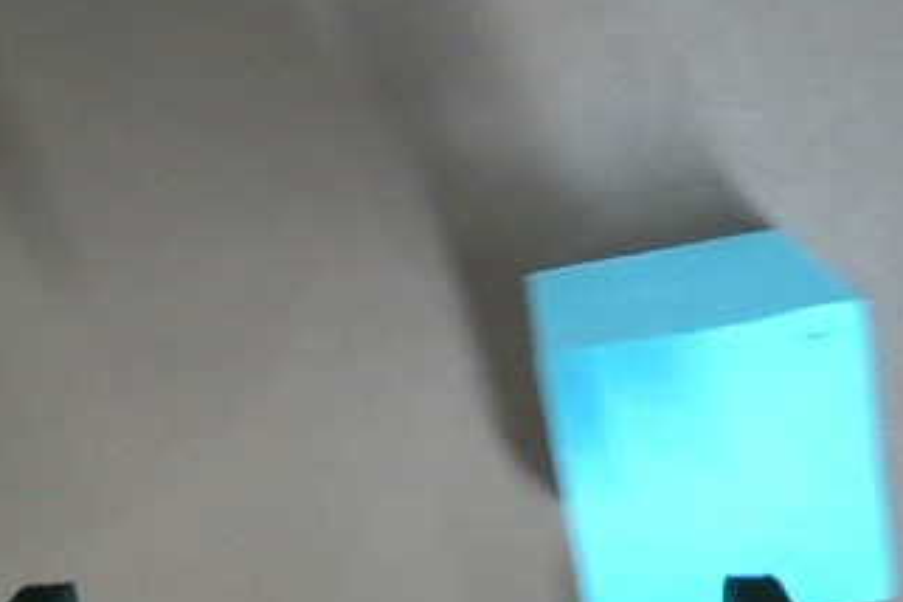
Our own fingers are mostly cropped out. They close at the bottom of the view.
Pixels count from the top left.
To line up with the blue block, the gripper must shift right.
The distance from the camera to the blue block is 8 inches.
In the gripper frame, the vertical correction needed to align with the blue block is 1 inch up.
